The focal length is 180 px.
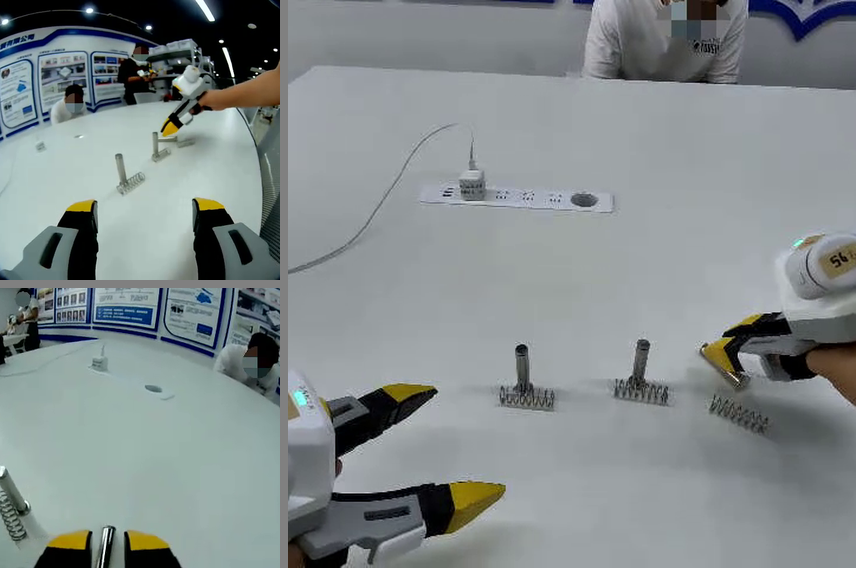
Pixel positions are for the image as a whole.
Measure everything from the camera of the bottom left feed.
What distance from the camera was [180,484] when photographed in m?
0.191

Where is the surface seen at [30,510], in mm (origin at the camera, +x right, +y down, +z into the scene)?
(-100, 76, 127)

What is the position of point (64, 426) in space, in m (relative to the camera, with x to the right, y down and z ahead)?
(-0.108, -0.003, 0.238)

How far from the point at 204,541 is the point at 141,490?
0.282 feet

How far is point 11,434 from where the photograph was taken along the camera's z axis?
204mm

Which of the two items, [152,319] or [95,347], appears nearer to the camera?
[95,347]

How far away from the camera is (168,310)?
179.5cm

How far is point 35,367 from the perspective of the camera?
0.457m

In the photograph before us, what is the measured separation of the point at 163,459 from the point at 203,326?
202.5 centimetres

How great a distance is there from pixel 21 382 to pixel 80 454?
0.308 meters

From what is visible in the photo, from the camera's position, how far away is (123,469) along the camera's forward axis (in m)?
0.194

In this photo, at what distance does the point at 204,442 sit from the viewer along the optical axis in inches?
10.57

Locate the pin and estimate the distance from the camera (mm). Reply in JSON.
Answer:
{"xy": [103, 558], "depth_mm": 105}

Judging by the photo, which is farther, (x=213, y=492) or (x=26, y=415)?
(x=26, y=415)

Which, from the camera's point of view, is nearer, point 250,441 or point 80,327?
point 250,441

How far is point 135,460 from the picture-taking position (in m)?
0.208

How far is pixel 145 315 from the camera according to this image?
1996mm

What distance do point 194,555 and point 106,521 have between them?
90 mm
